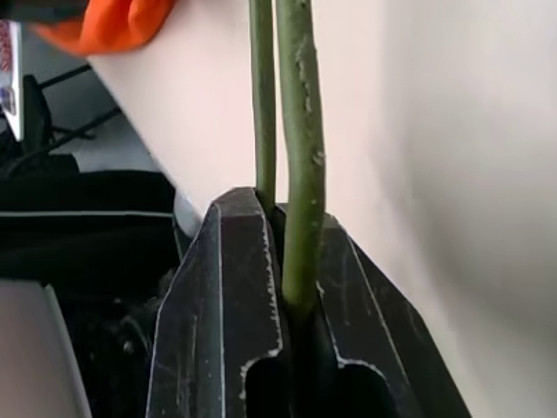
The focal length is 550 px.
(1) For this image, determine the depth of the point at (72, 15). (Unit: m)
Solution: 0.234
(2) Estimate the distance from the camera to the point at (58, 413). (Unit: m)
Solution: 0.273
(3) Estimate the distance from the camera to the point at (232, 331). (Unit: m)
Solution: 0.060
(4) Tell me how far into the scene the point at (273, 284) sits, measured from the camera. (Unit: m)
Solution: 0.066
